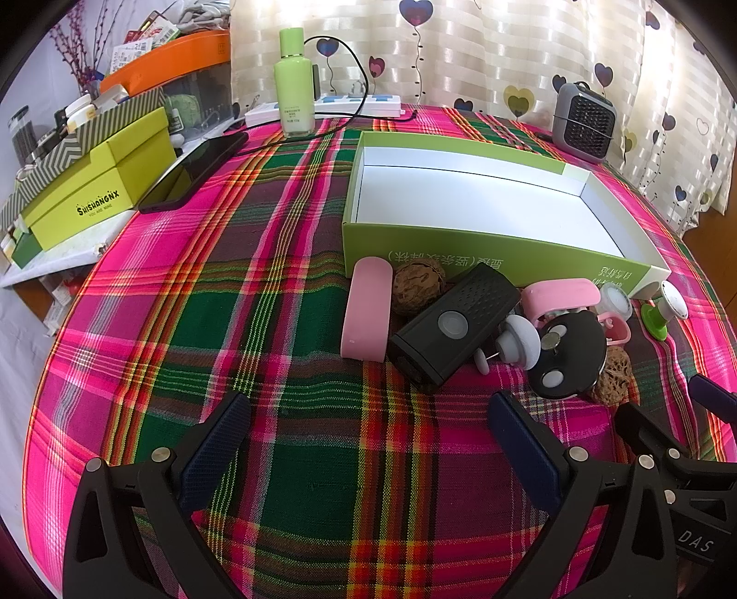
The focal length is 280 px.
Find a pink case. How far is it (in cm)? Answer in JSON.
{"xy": [366, 309], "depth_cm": 11.5}
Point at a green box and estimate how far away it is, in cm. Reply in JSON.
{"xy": [461, 240], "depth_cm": 13.4}
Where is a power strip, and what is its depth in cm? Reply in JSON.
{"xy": [323, 108], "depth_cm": 34.8}
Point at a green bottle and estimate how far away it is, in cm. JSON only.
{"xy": [295, 83], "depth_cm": 24.6}
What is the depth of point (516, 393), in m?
0.112
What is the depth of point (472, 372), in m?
0.120
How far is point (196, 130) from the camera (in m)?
0.376
